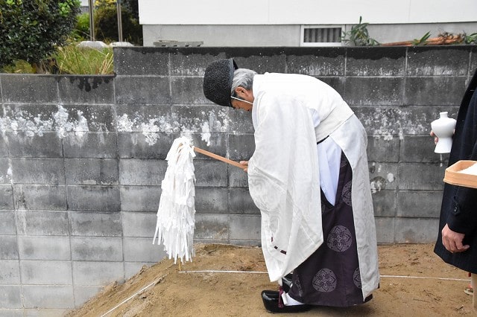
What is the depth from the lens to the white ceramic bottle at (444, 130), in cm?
270.1
